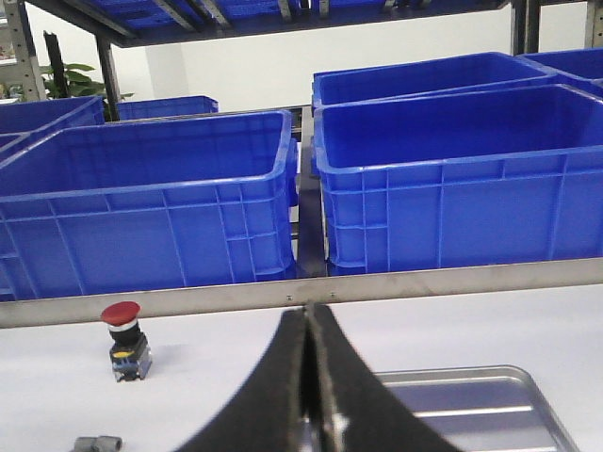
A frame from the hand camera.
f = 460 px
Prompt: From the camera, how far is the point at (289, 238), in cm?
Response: 61.2 cm

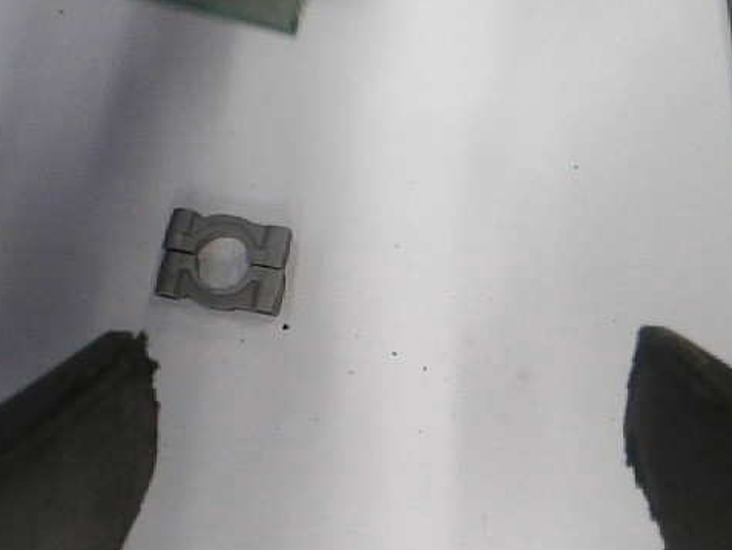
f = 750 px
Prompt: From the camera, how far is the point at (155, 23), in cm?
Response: 36.1 cm

